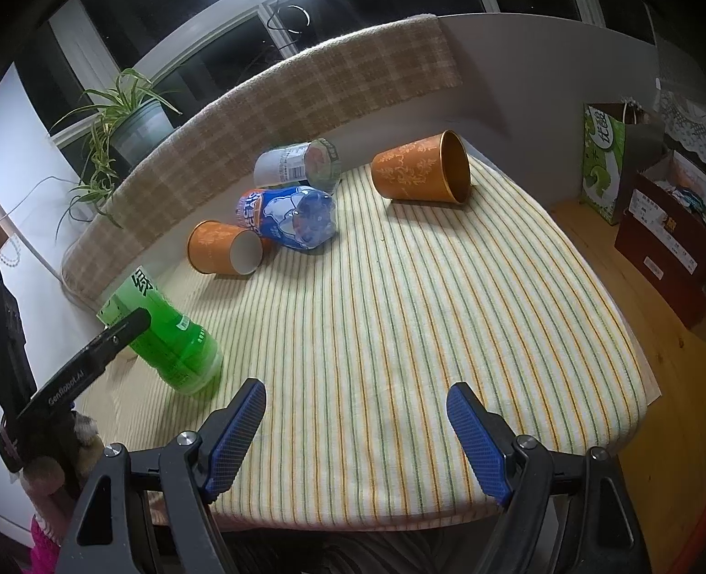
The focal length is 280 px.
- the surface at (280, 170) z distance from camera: 32.7 cm
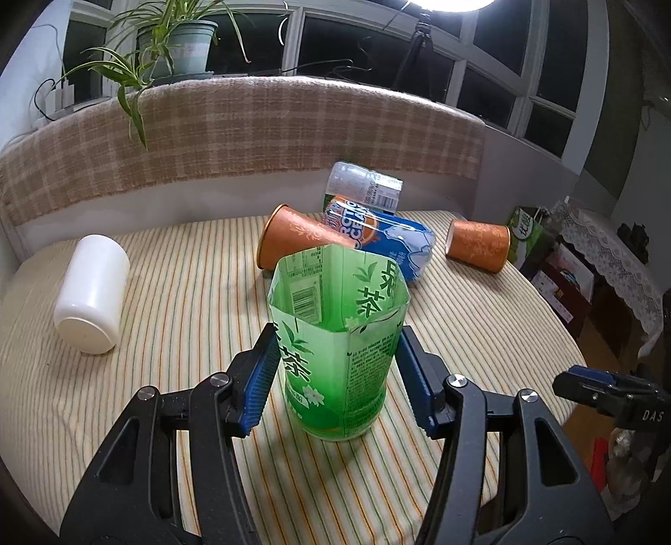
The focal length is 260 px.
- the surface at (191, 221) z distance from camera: 33.1 cm
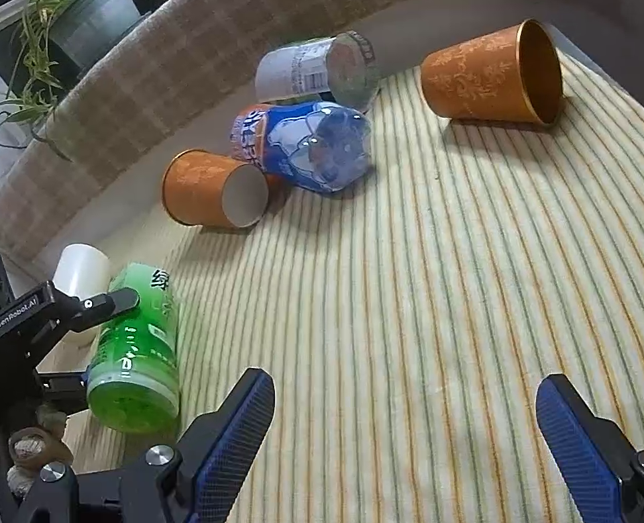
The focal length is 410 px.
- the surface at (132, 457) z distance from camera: 26.1 cm
